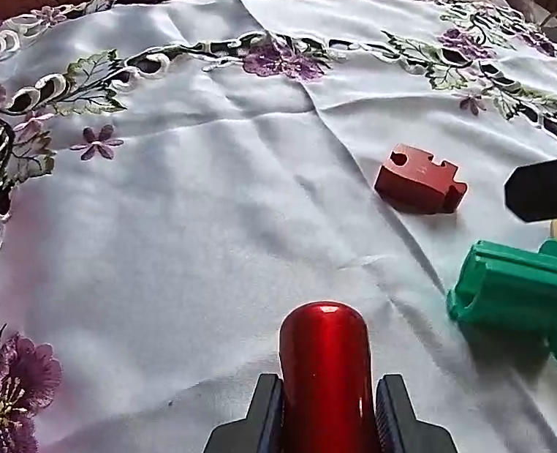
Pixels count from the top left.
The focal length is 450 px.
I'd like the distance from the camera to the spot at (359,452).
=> approx. 96 millimetres
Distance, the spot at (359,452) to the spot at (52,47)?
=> approx. 355 millimetres
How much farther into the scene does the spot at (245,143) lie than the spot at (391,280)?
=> approx. 52 millimetres
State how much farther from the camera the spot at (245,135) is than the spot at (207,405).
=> approx. 106 millimetres
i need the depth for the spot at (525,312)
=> approx. 164 millimetres
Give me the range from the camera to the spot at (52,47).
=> approx. 310 millimetres
